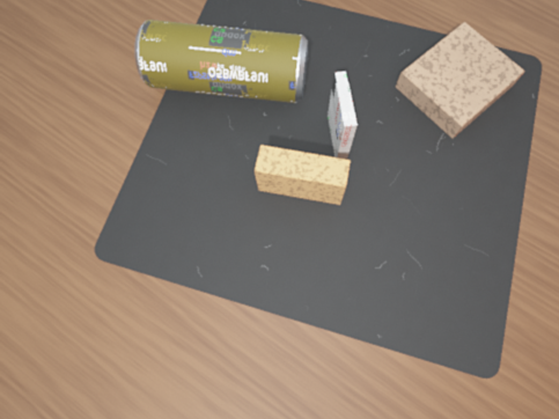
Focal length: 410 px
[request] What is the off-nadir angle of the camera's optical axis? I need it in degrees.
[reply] 18
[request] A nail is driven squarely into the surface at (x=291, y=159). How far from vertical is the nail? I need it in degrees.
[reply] 0
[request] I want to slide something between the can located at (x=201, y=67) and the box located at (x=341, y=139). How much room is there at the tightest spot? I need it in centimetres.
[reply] 2.3
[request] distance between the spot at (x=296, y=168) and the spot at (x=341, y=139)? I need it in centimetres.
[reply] 4.1
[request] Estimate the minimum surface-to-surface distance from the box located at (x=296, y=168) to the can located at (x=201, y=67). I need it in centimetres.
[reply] 5.2
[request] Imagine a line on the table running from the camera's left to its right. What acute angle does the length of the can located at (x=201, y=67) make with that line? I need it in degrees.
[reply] 7
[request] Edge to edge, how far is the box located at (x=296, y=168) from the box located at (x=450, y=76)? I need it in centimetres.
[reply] 9.7
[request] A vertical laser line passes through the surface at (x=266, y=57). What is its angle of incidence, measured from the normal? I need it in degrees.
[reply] 22
